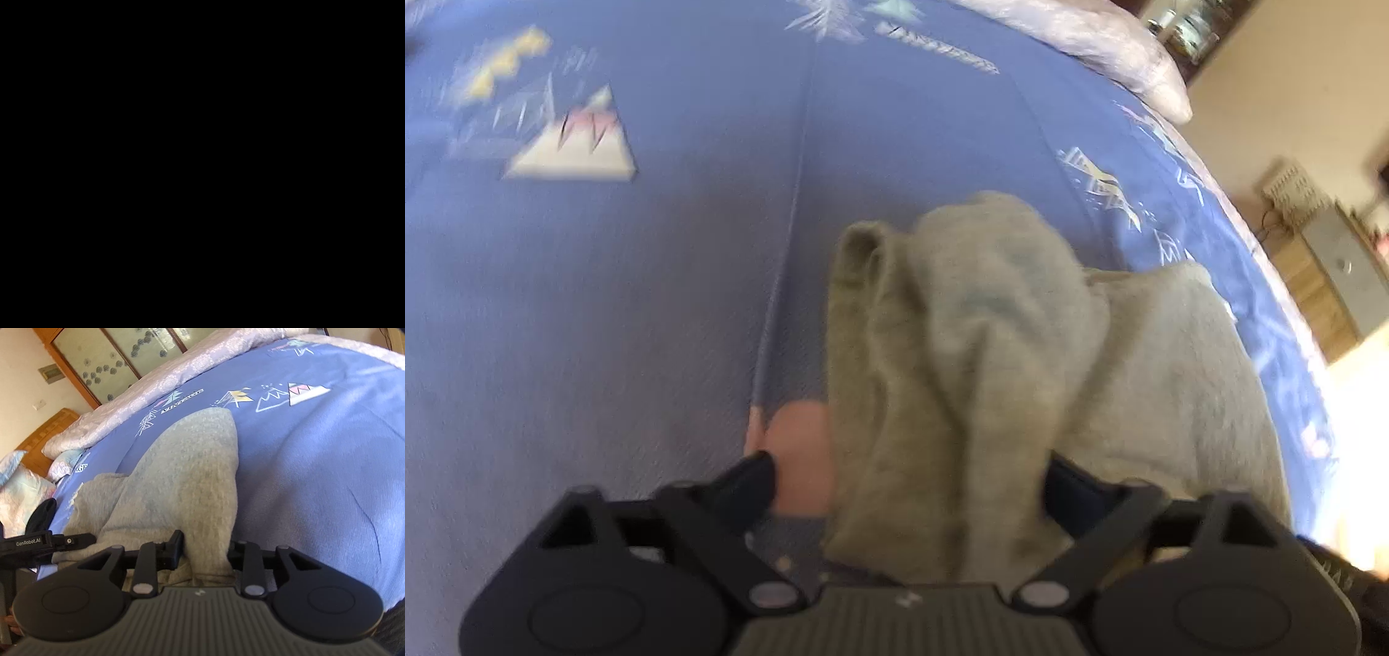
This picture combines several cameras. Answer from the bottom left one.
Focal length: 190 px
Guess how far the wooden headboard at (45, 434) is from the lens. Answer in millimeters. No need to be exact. 1241 mm
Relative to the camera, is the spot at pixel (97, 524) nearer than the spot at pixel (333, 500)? nope
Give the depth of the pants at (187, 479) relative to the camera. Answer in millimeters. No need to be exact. 142 mm
